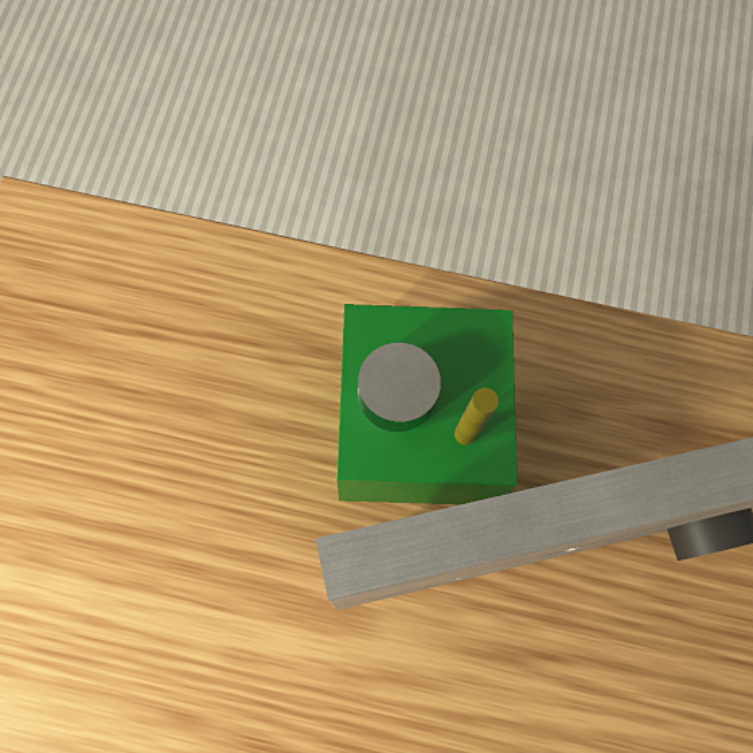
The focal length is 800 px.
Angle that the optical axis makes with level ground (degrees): 73
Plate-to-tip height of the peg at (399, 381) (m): 0.021
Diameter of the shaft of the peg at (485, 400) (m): 0.011
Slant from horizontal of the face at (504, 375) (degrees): 0
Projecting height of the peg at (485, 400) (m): 0.060
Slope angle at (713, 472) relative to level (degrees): 0
